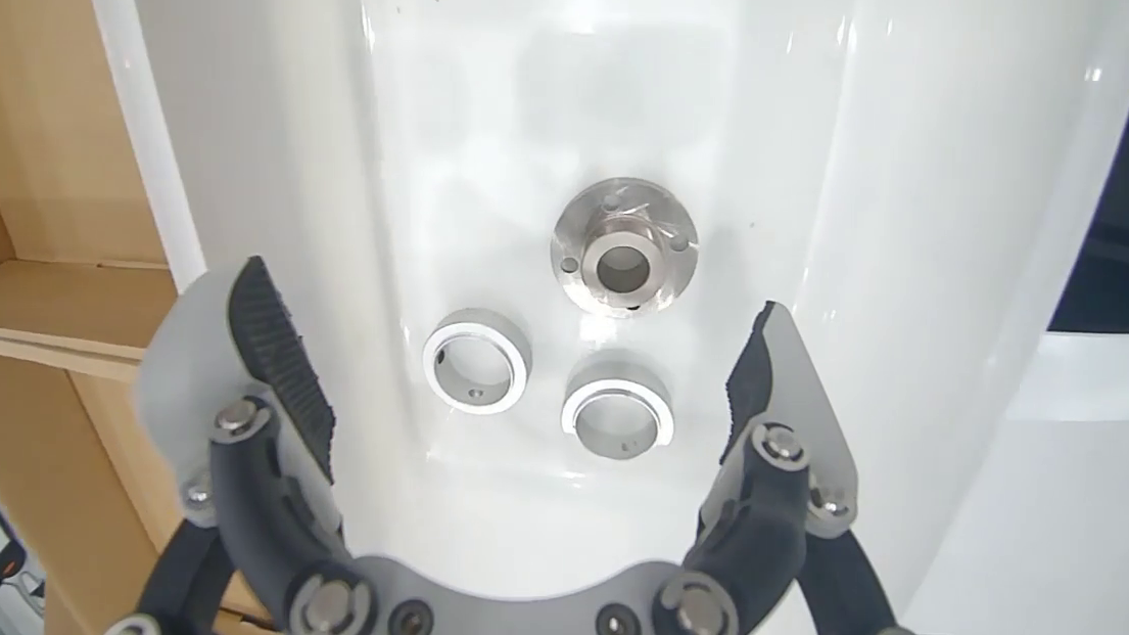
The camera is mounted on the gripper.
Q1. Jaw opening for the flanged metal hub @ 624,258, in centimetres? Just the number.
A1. 5.5

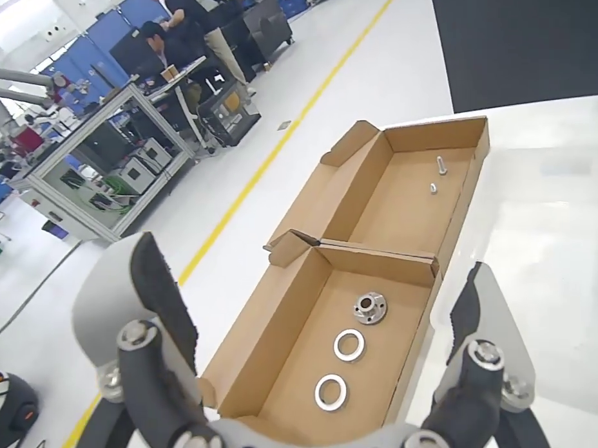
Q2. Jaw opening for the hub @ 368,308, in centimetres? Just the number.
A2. 5.3

